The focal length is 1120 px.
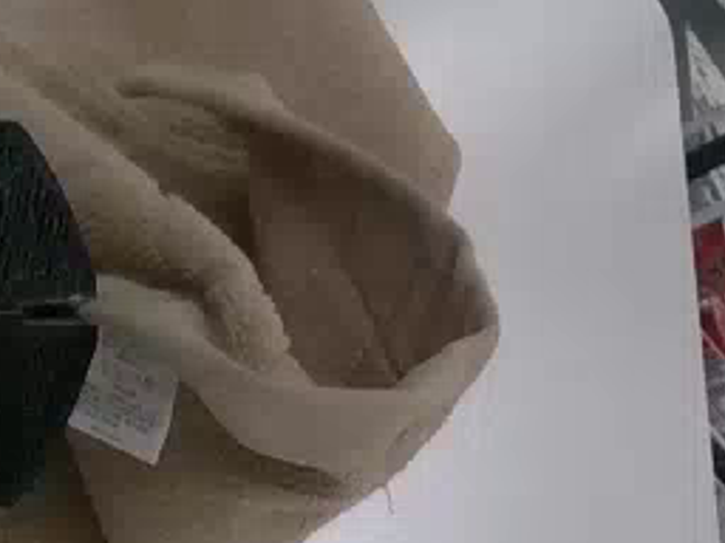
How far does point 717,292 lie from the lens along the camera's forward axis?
5.869 ft

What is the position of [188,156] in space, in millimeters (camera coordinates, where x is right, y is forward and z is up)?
(-55, 363, 36)

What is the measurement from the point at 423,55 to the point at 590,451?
230mm

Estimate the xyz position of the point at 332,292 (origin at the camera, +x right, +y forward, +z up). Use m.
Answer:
(-0.009, 0.360, -0.007)

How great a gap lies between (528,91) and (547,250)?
0.421 ft

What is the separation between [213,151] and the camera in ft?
1.198

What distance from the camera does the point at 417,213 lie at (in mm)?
345

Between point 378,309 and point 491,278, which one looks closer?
point 378,309

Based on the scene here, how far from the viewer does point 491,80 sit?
2.171 feet

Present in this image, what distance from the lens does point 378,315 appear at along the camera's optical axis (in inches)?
14.02

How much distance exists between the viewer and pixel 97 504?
28.2cm

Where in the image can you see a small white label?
[126,391]

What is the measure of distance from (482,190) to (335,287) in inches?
9.74

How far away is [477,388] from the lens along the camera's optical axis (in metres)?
0.498

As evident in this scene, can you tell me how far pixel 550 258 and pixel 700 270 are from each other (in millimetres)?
1242

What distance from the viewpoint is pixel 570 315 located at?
0.606 m
